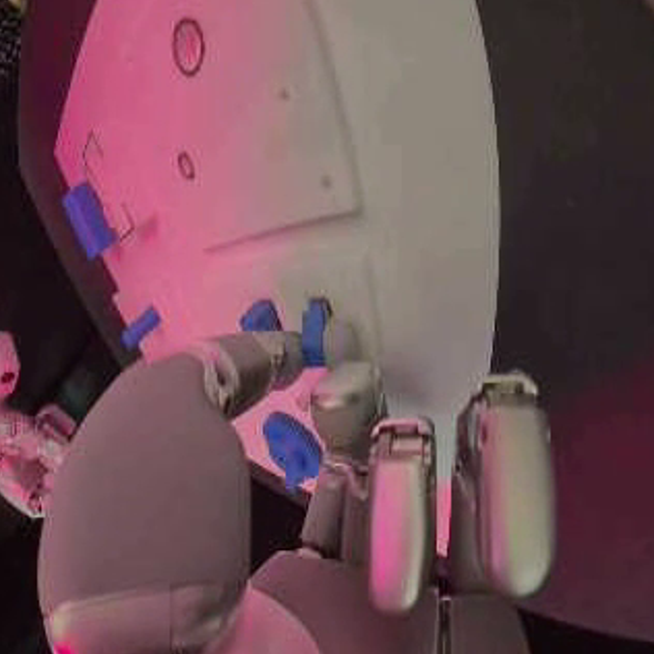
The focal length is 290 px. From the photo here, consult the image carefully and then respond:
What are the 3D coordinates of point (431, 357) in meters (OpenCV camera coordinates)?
(0.048, 0.010, 0.126)

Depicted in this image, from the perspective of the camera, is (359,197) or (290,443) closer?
(359,197)

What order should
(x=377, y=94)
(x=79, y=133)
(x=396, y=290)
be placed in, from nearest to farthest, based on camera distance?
1. (x=377, y=94)
2. (x=396, y=290)
3. (x=79, y=133)

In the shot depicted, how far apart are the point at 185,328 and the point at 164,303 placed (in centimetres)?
2.8

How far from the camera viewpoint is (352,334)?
133 millimetres

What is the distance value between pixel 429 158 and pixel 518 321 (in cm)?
5.9

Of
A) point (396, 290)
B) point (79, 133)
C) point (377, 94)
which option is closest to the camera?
point (377, 94)

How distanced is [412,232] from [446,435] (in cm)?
9.1

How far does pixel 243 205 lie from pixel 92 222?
0.19 meters

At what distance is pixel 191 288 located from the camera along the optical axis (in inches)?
7.57

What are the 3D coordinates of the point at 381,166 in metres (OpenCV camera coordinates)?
(0.021, -0.047, 0.099)

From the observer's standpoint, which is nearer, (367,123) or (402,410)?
(367,123)

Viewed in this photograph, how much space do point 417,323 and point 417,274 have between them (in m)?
0.02

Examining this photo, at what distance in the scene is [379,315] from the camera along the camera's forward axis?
0.424ft

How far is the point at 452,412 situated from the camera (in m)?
0.14

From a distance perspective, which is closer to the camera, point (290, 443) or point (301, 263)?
point (301, 263)

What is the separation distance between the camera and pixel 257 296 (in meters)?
0.16

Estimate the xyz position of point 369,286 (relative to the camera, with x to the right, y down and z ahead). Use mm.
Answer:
(18, -14, 123)

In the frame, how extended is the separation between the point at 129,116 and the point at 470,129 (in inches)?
7.24

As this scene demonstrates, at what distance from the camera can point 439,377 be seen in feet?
0.42

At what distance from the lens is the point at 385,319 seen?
0.423 ft

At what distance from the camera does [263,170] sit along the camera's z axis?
11.5 centimetres

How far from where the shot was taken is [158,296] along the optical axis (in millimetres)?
226
